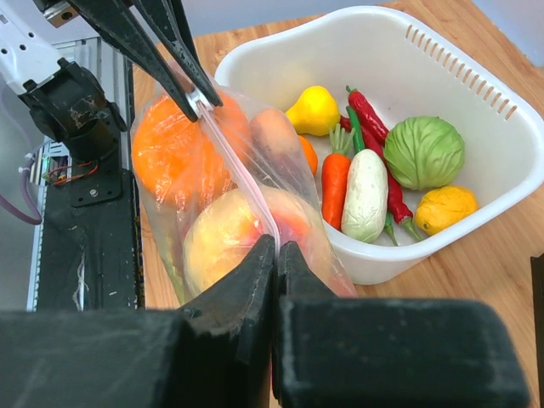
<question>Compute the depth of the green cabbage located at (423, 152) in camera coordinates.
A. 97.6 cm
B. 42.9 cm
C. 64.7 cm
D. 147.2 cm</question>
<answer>B</answer>
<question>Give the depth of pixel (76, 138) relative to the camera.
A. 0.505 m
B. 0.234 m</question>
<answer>A</answer>
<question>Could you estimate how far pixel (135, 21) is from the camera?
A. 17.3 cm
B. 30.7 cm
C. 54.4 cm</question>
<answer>A</answer>
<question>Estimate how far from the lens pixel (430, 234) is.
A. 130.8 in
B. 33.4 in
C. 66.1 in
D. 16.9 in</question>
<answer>D</answer>
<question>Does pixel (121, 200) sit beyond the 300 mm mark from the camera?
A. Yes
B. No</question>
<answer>A</answer>
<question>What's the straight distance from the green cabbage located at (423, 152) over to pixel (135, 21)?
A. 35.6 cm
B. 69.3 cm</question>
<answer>A</answer>
